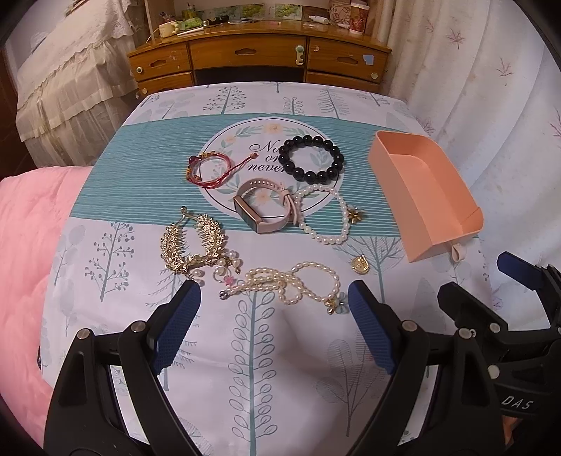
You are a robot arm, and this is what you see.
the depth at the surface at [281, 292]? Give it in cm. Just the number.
19.7

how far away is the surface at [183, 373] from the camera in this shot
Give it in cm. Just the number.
15.3

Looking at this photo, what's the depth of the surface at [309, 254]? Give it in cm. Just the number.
21.9

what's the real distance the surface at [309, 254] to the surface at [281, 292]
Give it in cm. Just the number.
4.9

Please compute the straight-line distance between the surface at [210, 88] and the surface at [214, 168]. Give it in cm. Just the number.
27.8

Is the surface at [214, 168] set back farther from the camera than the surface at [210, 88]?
no

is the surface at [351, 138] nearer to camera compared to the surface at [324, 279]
no

